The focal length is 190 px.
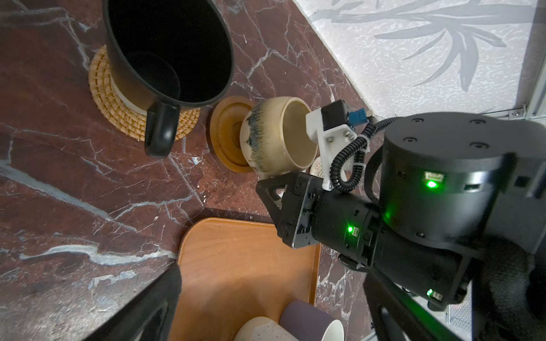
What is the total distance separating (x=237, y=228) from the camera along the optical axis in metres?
0.29

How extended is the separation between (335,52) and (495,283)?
57.4cm

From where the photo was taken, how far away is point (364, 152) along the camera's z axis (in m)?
0.19

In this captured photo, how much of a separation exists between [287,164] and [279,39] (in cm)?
26.4

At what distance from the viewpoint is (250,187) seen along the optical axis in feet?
1.03

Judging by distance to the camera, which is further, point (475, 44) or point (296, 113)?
point (475, 44)

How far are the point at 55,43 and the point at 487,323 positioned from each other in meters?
0.37

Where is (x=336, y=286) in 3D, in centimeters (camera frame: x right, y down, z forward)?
(16.9, 28.7, 50.5)

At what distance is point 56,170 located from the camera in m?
0.17

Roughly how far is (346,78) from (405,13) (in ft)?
0.57

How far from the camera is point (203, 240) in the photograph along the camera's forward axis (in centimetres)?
25.5

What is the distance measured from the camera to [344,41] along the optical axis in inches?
20.09

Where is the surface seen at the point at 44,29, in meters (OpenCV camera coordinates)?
(-0.196, -0.113, 0.165)

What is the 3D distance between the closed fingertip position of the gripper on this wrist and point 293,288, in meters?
0.34

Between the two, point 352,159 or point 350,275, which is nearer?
point 352,159

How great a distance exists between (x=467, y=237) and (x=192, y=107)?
0.645ft

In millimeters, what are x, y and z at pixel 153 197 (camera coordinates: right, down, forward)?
(-135, 30, 219)

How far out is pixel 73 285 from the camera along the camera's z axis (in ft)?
0.57

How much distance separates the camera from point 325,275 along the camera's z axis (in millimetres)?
467

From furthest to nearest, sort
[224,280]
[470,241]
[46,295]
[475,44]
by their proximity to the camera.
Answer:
[475,44] → [224,280] → [46,295] → [470,241]

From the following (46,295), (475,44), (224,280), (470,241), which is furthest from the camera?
(475,44)

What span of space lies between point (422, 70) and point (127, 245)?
759mm

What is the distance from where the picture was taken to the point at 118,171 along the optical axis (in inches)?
7.80

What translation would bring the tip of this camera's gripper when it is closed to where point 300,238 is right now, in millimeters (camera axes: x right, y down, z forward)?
(28, 11, 90)

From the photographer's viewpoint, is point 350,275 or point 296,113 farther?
point 350,275

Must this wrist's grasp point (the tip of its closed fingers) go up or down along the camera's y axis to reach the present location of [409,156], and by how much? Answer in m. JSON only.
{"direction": "up", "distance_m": 0.057}

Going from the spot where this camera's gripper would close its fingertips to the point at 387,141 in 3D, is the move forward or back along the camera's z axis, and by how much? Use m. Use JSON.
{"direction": "forward", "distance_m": 0.020}
